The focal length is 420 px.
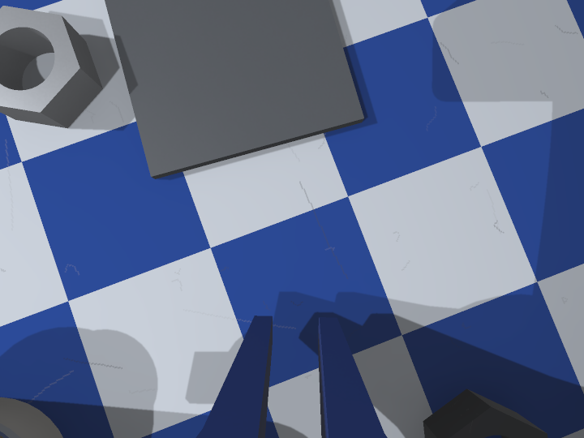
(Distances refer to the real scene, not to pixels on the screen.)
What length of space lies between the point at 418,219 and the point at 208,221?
7.3cm

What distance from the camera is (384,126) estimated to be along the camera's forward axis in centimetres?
14.9

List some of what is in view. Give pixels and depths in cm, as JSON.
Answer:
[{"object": "tile", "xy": [230, 76], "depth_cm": 14.4}, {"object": "nut", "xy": [65, 79], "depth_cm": 13.1}]

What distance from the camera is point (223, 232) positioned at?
0.145m

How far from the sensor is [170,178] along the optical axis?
0.146m

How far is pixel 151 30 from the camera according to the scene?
0.145 meters

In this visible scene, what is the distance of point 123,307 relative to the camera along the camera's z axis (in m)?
0.142

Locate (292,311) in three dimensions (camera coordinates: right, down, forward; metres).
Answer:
(0.000, 0.032, 0.143)

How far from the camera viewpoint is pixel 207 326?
142mm

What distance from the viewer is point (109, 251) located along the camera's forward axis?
14.4 cm

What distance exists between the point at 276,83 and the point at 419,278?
3.30 inches

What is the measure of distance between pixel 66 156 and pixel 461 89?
0.467 ft

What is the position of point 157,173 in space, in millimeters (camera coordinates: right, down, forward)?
(-45, -15, 141)

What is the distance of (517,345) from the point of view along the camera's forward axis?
5.66 inches

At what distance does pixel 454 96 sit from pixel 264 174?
74 millimetres
